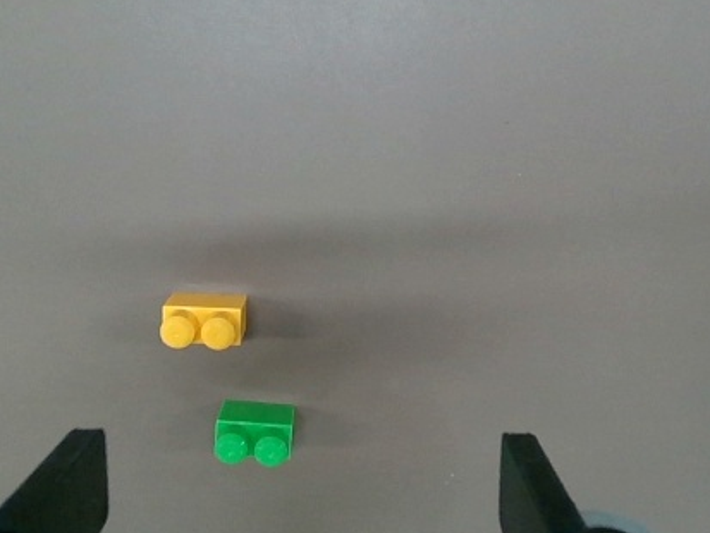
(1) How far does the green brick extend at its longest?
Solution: 6.2 centimeters
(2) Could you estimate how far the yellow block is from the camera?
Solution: 52.1 centimeters
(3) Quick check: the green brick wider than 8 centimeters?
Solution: no
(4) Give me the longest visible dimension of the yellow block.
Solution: 6.3 centimeters
